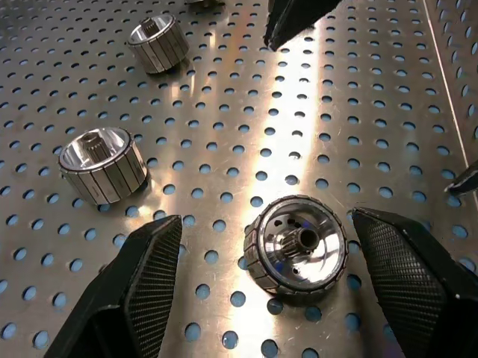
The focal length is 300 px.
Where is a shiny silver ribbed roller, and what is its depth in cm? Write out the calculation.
Pixel: (101, 163)
Edges: (69, 182), (136, 149)
Apparent size = sqrt((136 - 69)^2 + (182 - 149)^2) = 75 px
Real size ≈ 3.4 cm
Distance = focal length * real size / apparent size = 300 * 3.4 / 75 = 13.6 cm
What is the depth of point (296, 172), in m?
0.151
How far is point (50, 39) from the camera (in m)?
0.234
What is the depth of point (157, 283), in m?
0.078
